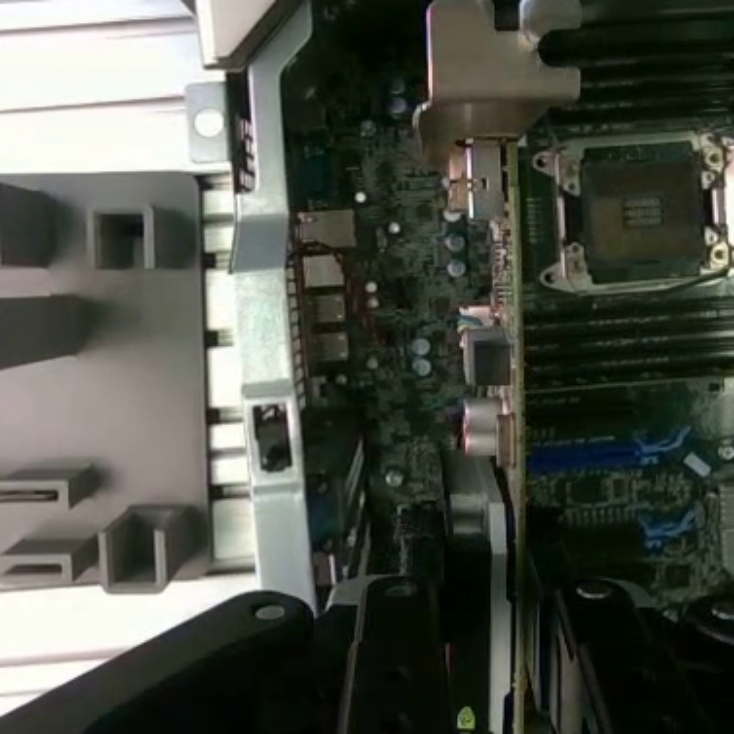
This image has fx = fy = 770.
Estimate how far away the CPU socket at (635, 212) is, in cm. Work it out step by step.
Physical size ~ 7.9 cm
Edge pixels: (557, 217), (720, 207)
Size in pixels = sqrt((720 - 557)**2 + (217 - 207)**2) = 163 px
Distance = focal length * physical size / size in pixels = 770 * 7.9 / 163 = 37.3 cm
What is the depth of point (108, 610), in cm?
39.4
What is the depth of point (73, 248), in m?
0.383
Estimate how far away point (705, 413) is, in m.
0.377
